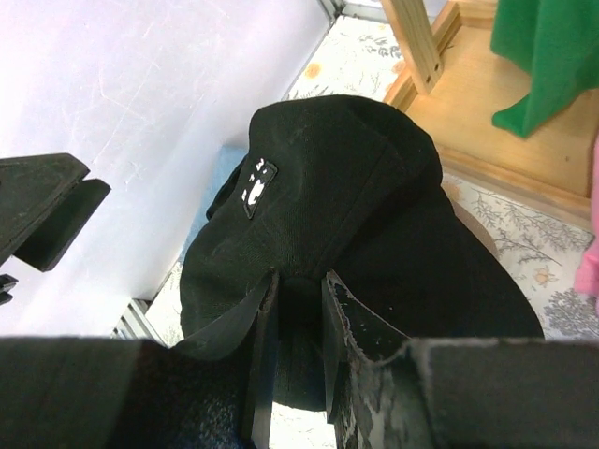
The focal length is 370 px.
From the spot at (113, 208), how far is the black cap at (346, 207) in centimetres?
~60.1 cm
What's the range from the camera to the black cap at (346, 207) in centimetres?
~15.1 cm
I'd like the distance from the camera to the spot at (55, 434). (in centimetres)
~2.9 cm
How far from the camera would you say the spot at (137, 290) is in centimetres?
~76.0 cm
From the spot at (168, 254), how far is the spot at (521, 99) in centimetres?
~68.1 cm
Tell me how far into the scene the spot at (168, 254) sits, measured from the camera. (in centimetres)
~77.2 cm
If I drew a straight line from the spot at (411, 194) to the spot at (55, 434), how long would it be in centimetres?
~15.8 cm
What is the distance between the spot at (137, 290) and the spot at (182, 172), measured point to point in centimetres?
~27.1 cm
